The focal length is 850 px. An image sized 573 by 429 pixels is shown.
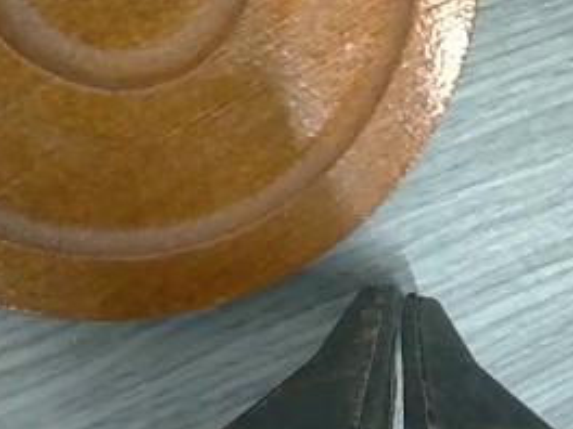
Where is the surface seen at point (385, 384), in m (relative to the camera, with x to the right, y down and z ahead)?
(0.014, 0.024, 0.121)

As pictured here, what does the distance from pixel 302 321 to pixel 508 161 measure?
4.7 centimetres

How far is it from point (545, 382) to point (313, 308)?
0.165 ft

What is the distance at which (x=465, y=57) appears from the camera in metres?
0.145

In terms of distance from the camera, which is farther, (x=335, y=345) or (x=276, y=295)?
(x=276, y=295)

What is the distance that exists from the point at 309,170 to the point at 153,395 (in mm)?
47

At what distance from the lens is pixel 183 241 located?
13.2 centimetres

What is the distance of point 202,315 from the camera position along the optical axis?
5.75 inches

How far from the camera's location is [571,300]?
159 mm

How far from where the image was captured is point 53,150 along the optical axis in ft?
0.416

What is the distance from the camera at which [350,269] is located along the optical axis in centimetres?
14.9

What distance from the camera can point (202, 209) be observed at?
0.433ft

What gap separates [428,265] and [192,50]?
0.186 feet

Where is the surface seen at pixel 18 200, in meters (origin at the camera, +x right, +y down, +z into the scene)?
(-0.037, -0.002, 0.127)

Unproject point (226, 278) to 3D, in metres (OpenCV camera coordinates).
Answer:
(-0.009, 0.010, 0.134)

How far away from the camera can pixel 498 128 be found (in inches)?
5.87

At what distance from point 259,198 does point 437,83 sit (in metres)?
0.033

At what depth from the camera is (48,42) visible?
0.125 m

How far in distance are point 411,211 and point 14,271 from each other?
0.213 ft

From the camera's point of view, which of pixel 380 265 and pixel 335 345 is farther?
pixel 380 265
